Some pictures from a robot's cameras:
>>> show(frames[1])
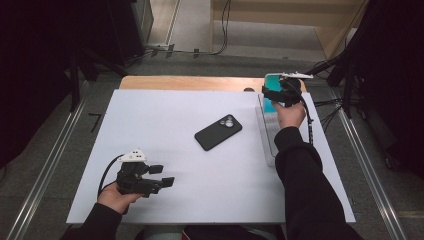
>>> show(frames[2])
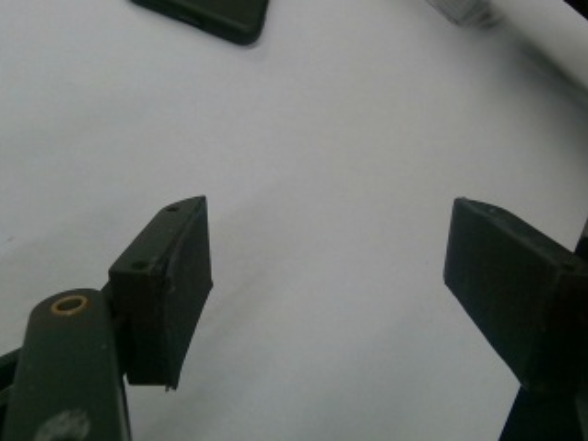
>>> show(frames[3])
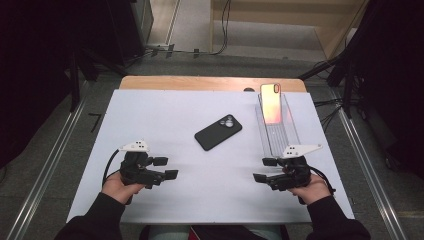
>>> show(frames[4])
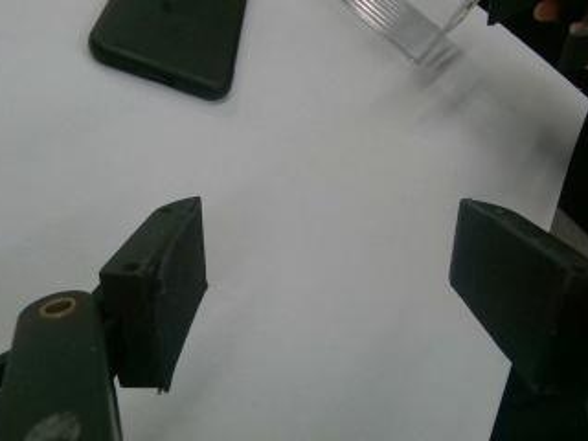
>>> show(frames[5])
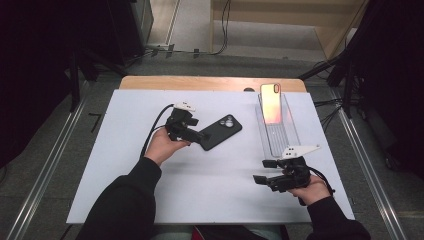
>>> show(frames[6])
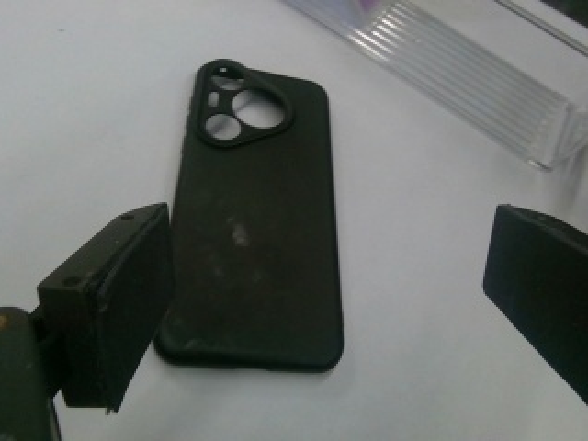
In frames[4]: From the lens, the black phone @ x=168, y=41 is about 0.225 meters away.
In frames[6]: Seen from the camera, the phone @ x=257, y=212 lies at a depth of 0.186 meters.
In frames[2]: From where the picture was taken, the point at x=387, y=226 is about 0.204 meters away.
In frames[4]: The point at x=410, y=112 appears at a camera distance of 0.310 meters.
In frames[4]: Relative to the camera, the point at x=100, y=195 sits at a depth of 0.173 meters.
